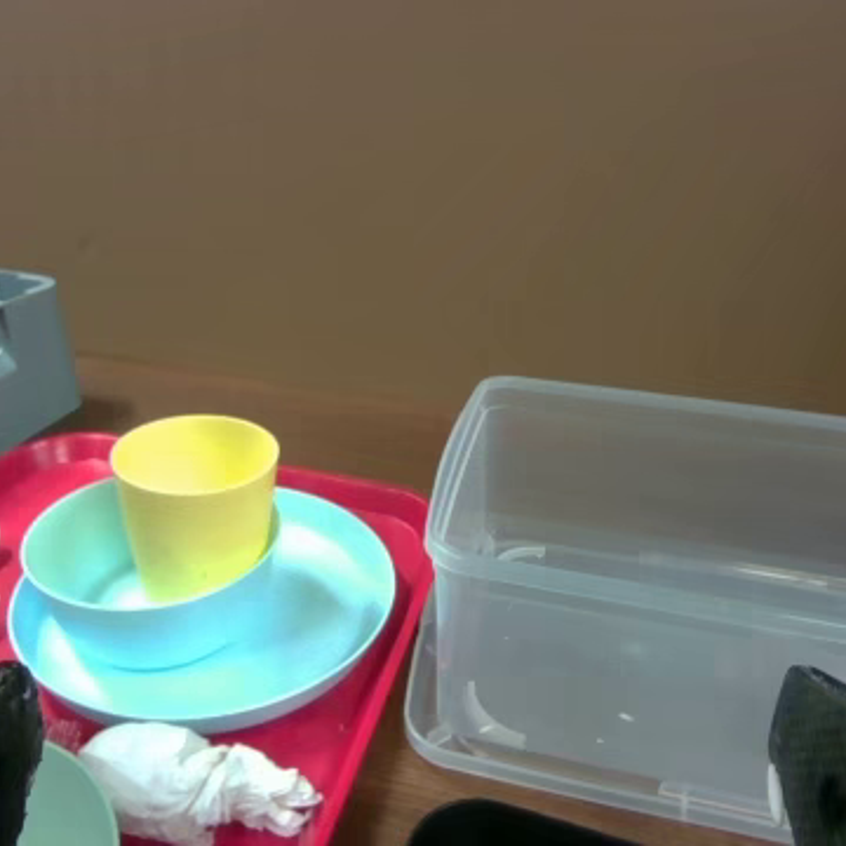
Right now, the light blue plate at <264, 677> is 27.0 cm from the gripper tips.
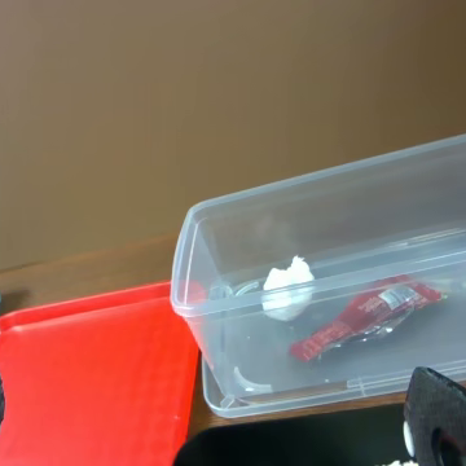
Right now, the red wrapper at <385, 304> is 28.3 cm from the gripper tips.
